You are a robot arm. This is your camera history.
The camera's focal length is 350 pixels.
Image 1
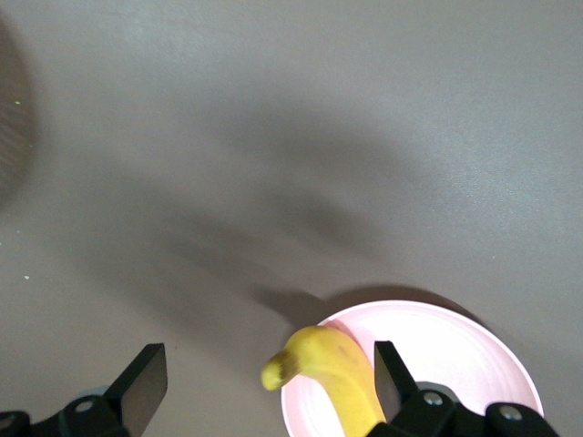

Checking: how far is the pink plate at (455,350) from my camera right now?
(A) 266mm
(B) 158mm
A
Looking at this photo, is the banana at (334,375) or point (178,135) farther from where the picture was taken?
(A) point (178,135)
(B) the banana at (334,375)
A
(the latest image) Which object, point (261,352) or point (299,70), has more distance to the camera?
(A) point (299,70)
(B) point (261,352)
B
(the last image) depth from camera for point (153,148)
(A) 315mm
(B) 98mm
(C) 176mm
A
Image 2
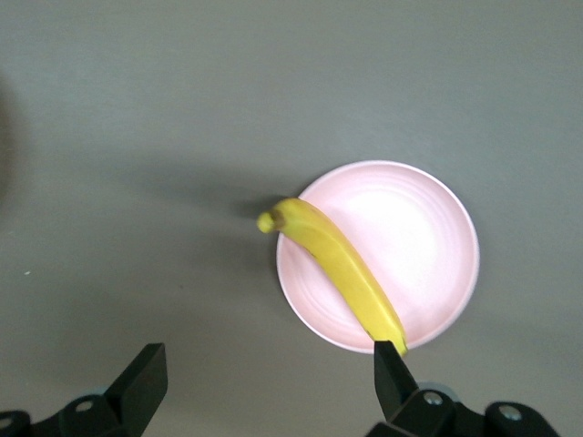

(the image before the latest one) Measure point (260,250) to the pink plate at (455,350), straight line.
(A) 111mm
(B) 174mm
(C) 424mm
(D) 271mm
B
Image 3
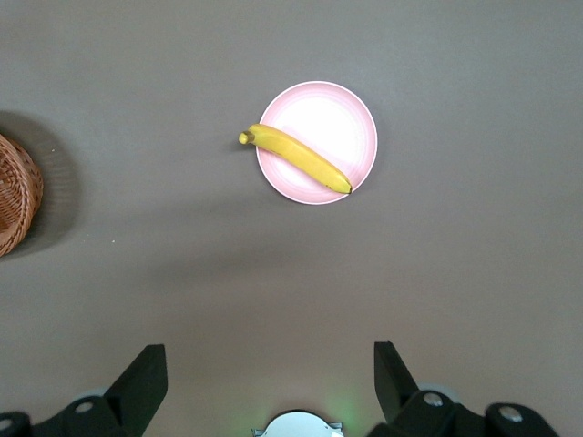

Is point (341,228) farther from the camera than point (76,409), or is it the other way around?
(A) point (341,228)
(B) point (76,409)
A
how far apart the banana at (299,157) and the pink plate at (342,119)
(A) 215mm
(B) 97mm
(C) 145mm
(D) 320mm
B
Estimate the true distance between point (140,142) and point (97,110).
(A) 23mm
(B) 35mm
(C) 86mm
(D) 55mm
C
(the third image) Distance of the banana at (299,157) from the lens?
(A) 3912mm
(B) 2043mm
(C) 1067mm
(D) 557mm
D
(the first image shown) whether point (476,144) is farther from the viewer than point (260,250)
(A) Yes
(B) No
B
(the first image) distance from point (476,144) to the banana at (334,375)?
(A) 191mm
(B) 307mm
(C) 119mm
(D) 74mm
A
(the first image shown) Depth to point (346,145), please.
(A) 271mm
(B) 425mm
A
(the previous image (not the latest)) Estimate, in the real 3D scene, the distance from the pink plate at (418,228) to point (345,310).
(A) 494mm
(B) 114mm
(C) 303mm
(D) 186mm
B
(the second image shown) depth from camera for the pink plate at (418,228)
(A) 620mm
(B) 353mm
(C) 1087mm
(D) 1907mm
B
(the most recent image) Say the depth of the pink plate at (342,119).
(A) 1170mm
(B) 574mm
B
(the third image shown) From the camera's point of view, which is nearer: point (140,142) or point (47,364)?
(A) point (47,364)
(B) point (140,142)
B
